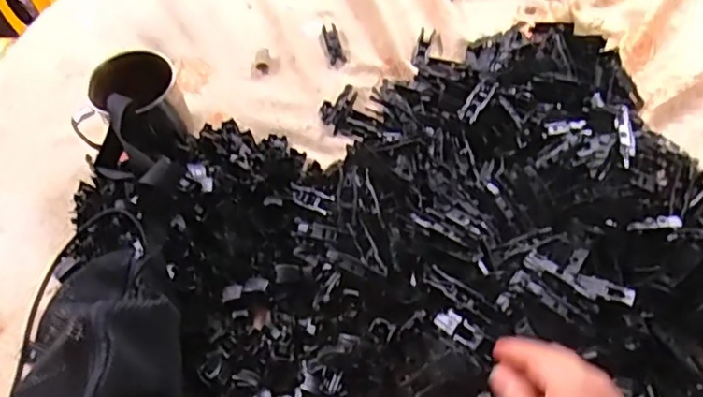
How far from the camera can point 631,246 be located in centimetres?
55.5

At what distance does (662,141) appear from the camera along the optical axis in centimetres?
64.3

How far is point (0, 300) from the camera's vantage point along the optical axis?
0.623 metres

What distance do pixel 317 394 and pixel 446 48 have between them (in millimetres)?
462

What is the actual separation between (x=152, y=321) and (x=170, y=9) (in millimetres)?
515

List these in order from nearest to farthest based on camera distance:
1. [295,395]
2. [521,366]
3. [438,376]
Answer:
[521,366] → [438,376] → [295,395]

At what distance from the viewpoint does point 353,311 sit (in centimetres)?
55.4

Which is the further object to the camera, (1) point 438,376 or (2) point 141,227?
(2) point 141,227

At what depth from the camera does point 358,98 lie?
71.1 cm

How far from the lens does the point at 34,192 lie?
2.260ft

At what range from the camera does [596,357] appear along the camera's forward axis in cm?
50.8

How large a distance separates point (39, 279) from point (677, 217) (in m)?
0.631

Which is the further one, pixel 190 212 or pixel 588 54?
pixel 588 54

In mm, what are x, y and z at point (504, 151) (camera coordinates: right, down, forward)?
(163, -50, 636)

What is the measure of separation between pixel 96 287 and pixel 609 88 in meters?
0.579

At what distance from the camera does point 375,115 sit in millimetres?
694

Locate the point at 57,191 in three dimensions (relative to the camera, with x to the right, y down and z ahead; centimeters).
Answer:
(-33.8, -0.8, 68.4)

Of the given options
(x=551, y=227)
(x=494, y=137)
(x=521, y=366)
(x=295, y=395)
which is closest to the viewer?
(x=521, y=366)

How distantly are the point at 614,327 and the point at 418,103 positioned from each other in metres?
0.319

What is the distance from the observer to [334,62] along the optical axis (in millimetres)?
765

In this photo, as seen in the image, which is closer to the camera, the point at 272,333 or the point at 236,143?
the point at 272,333

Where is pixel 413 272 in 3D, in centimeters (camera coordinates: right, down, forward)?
(6.0, 7.1, 57.5)

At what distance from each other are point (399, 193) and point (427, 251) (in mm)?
75
